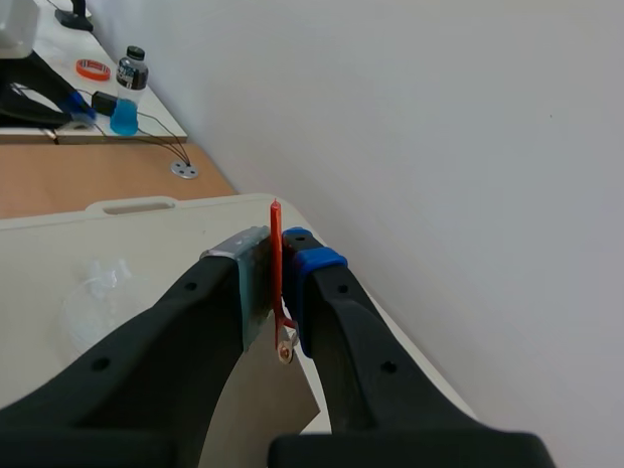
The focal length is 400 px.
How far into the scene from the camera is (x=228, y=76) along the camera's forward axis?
101.2cm

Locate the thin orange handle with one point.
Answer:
(276, 260)

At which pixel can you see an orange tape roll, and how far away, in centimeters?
[92,69], 119.3 centimeters

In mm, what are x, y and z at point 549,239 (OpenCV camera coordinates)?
(348, 7, 570)

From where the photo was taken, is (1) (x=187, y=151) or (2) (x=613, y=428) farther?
(1) (x=187, y=151)

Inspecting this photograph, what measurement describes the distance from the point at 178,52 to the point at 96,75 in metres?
0.266

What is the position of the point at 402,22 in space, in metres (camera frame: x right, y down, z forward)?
(0.153, -0.360, 0.663)

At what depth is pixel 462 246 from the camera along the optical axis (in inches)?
26.14

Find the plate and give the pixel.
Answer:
[264,397]

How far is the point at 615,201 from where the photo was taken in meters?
0.507

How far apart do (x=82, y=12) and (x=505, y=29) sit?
1.495 meters

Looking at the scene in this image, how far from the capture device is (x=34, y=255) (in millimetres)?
449

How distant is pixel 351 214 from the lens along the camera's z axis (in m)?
0.817

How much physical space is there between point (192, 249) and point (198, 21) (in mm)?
794

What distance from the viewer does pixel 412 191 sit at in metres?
0.711

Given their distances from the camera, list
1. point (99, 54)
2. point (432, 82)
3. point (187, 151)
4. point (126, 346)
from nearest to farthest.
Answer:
point (126, 346) → point (432, 82) → point (187, 151) → point (99, 54)

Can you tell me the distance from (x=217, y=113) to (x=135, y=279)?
27.93 inches

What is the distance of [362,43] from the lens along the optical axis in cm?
72.3

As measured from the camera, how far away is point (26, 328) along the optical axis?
39.0 centimetres

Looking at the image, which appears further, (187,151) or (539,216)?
(187,151)
